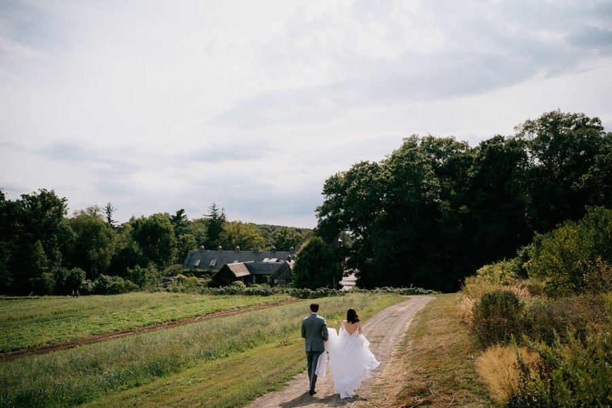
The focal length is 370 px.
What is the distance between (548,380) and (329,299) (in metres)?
31.1

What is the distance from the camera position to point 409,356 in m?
12.1

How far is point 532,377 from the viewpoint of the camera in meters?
6.50

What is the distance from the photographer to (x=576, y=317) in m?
9.19

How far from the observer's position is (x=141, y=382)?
46.7 ft

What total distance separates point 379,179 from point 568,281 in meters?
36.6

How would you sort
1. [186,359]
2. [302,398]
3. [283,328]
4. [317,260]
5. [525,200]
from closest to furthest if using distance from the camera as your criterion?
[302,398]
[186,359]
[283,328]
[525,200]
[317,260]

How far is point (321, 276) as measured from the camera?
51281 millimetres

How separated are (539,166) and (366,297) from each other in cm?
2629

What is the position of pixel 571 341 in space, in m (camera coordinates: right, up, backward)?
(4.25, -2.20, -5.98)

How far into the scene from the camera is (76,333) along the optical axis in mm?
28578

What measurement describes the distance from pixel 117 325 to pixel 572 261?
32.0 meters

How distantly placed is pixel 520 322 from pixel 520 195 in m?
38.9

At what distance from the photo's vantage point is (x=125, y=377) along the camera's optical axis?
14.7m

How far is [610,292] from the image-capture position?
8.52 metres

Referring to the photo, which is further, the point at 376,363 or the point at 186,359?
the point at 186,359

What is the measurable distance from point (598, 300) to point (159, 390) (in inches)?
518

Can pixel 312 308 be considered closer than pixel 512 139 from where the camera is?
Yes

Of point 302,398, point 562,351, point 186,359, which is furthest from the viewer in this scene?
point 186,359

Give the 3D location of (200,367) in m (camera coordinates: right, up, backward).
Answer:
(-4.24, -6.60, -15.07)

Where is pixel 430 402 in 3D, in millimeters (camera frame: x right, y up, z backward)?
(2575, -4127, -7746)

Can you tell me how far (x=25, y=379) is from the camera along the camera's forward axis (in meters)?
15.5

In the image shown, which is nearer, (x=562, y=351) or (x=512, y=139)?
(x=562, y=351)
